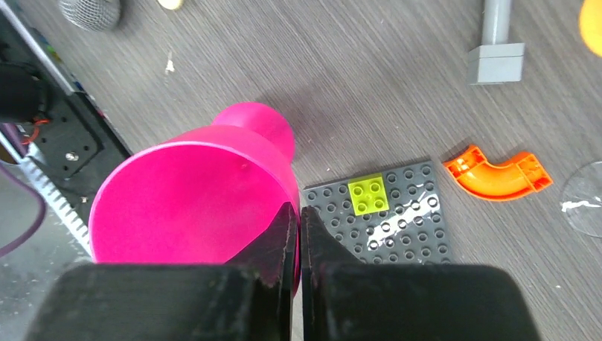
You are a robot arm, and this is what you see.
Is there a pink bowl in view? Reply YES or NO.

YES

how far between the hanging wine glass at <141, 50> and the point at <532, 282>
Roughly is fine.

The camera can't see the hanging wine glass from here.

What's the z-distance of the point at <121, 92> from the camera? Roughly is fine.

36 cm

